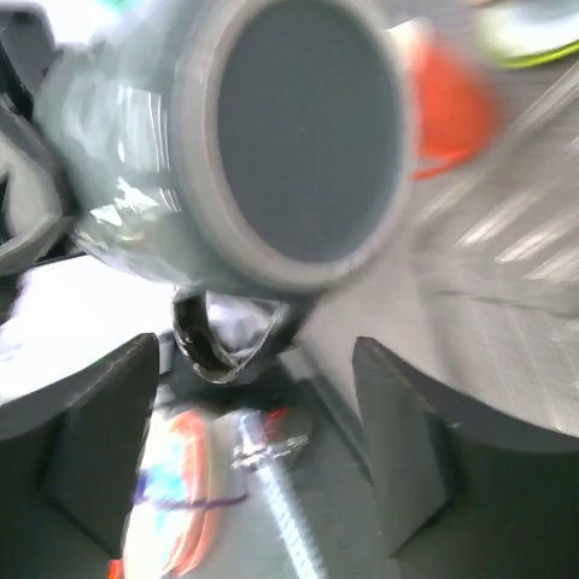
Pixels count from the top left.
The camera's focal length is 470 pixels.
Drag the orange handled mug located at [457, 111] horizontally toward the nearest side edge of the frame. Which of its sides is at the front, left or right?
right
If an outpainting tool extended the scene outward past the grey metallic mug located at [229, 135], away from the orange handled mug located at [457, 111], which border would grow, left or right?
left
